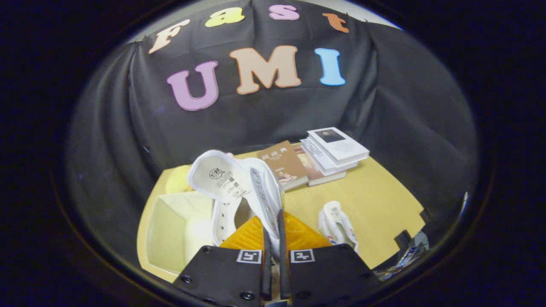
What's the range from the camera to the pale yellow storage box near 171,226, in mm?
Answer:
290 millimeters
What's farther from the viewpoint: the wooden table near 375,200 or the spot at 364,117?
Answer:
the spot at 364,117
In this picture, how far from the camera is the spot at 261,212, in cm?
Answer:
10.6 centimeters
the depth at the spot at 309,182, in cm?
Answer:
47.1 centimeters
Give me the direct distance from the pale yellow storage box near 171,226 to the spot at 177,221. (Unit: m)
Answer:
0.040 meters
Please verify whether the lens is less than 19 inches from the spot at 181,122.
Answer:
no
